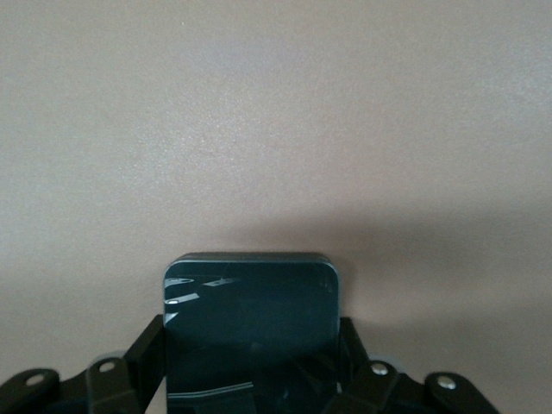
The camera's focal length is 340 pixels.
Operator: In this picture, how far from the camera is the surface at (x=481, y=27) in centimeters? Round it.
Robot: 14
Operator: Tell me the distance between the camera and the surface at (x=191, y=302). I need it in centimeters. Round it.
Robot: 13
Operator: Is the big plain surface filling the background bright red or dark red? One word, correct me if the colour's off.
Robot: Beige
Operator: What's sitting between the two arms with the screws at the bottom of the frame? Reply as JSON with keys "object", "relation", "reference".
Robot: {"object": "dark glossy panel with rounded corners", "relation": "between", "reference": "two black arms with screws"}
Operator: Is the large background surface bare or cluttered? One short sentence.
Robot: It's bare, with only some shadow on it.
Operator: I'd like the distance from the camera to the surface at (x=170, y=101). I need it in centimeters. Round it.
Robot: 15
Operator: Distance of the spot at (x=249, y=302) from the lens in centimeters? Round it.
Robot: 13
